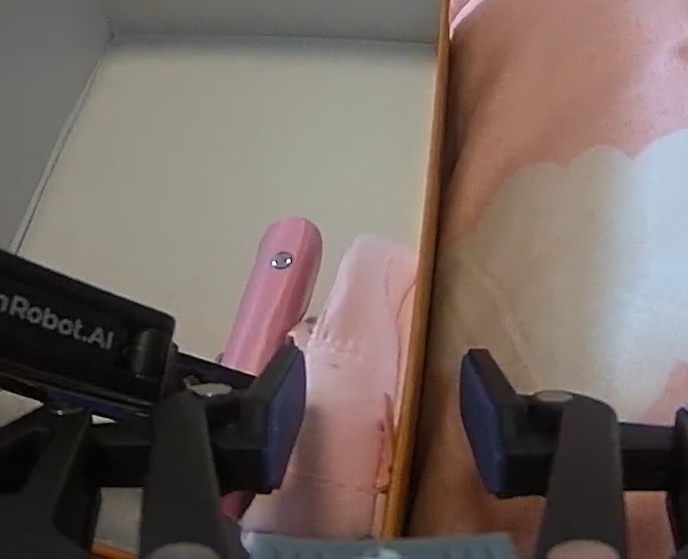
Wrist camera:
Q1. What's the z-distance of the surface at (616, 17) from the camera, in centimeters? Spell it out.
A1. twenty-six centimetres

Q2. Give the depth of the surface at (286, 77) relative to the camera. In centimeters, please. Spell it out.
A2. thirty-seven centimetres

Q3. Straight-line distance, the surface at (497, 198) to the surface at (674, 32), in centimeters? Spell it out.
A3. ten centimetres

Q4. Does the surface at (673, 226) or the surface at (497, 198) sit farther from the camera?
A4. the surface at (497, 198)

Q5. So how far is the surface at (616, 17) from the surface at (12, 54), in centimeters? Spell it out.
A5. twenty-nine centimetres

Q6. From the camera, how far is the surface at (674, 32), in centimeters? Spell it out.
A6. twenty-four centimetres

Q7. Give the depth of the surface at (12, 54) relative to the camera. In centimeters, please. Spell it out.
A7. thirty centimetres

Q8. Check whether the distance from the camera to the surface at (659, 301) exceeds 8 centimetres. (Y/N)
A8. Y

